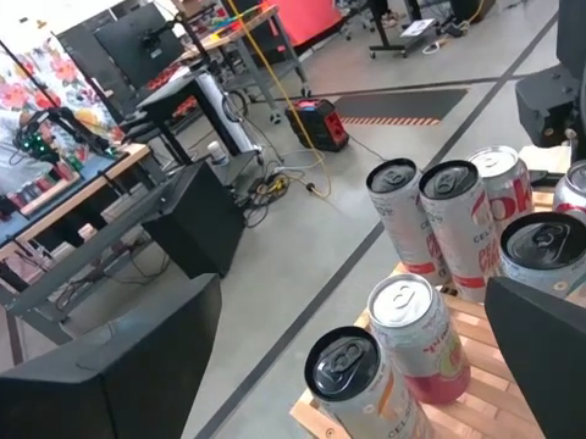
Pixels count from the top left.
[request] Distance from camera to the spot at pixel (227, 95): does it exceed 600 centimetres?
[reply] no
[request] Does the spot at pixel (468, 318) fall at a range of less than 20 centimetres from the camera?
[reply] no
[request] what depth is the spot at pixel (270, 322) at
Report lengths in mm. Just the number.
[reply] 2058
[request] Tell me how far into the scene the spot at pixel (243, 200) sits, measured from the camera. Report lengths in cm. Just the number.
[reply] 324.8
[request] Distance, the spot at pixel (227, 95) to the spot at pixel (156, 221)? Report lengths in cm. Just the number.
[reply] 153.8
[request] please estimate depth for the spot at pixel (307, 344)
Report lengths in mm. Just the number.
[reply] 1831
